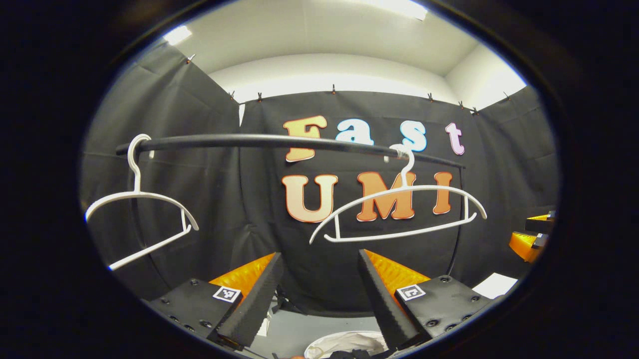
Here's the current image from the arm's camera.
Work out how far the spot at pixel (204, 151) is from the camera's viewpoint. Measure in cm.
approximately 69.1 centimeters

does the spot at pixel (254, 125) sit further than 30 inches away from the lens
yes

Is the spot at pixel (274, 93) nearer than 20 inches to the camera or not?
no

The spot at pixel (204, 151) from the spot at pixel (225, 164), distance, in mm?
approximately 216 millimeters

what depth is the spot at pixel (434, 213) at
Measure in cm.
approximately 84.3 centimeters

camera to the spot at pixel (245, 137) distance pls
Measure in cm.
approximately 18.5 centimeters

